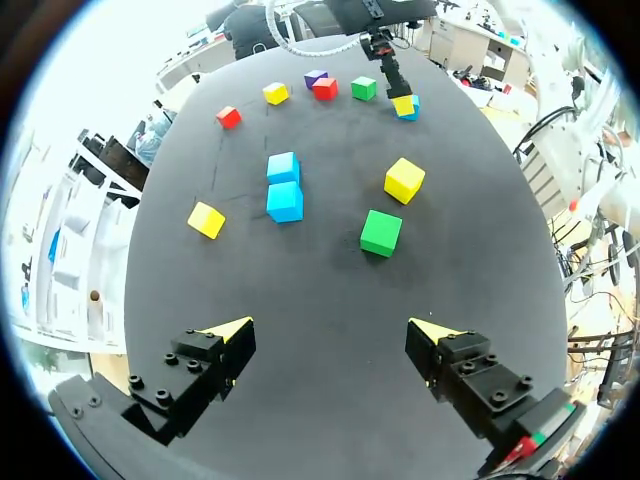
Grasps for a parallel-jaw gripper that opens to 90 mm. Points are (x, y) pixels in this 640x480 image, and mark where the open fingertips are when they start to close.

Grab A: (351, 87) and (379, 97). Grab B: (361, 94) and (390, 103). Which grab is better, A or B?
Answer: A

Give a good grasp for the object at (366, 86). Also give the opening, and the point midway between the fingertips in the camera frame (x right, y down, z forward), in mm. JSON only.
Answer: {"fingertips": [[346, 92], [374, 99]], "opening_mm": 50, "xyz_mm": [49, -239, 274]}

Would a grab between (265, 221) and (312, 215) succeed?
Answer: Yes

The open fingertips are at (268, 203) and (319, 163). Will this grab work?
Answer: No

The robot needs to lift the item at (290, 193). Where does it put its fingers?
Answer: [[256, 210], [322, 203]]

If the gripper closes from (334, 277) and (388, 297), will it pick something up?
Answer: No

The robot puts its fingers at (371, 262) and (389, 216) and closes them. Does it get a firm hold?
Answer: Yes

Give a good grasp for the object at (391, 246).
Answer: [[353, 229], [405, 246]]

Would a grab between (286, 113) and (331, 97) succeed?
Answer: No

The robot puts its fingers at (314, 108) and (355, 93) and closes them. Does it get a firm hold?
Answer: No

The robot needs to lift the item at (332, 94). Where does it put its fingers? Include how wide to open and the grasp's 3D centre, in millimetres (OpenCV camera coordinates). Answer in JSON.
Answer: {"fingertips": [[302, 84], [342, 92]], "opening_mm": 89, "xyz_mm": [-15, -274, 294]}

